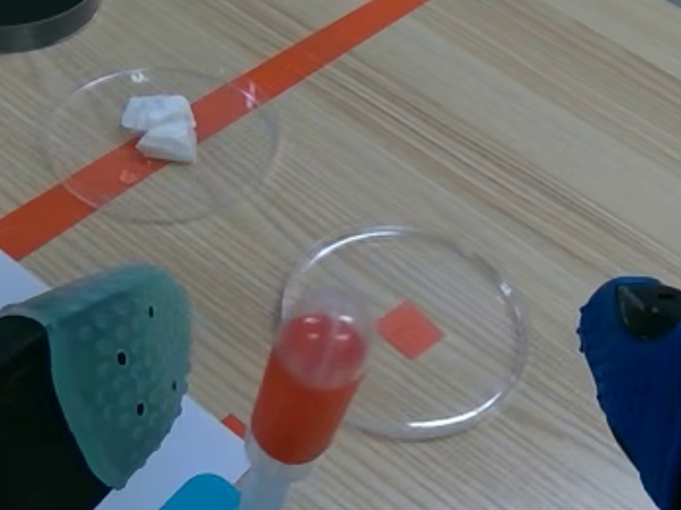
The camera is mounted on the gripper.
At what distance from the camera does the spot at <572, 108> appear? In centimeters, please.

38.0 cm

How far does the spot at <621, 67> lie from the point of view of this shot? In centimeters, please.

40.6 cm

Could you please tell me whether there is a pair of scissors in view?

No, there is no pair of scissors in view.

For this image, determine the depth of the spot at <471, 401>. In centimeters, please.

27.0 cm

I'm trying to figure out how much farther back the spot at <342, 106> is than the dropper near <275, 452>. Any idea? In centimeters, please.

25.4 cm

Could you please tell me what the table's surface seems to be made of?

It seems to be made of wood or a wood-look laminate with a pale grain.

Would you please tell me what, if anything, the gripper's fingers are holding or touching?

The gripper's fingers don't appear to be holding or touching anything, as the space between their tips is open.

